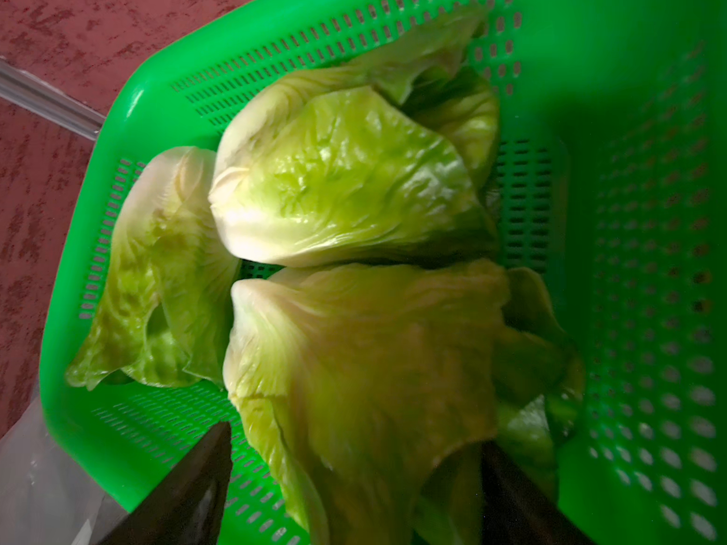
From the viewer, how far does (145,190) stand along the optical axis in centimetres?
21.5

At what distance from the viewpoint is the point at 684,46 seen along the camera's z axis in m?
0.106

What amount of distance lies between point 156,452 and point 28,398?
0.497 m

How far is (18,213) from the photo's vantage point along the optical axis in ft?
1.415

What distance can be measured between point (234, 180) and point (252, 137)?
0.077 feet

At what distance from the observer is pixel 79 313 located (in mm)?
231

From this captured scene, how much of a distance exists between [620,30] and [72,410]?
355 mm

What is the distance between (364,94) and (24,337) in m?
0.638

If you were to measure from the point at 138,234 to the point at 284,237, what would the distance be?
0.114 metres

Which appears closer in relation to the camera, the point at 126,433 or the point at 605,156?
the point at 605,156

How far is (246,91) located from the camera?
22.5 centimetres

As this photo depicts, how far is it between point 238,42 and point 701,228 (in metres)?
0.233

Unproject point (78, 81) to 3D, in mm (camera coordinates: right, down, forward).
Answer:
(-427, -266, 426)

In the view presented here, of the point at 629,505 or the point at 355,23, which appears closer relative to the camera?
the point at 629,505

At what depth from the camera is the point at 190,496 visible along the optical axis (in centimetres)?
6.6

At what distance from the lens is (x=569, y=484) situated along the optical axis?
14.6cm

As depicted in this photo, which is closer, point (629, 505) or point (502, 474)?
point (502, 474)

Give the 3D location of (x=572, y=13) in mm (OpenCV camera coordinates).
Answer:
(88, -103, 139)

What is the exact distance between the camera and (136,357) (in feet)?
0.541

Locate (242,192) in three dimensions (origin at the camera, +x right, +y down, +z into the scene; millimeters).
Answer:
(-65, -40, 161)

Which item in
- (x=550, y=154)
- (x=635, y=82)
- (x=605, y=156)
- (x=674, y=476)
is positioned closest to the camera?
(x=674, y=476)

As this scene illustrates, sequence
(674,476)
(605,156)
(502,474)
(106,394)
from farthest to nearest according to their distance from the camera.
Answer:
(106,394)
(605,156)
(674,476)
(502,474)

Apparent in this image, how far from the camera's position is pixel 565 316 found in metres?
0.170
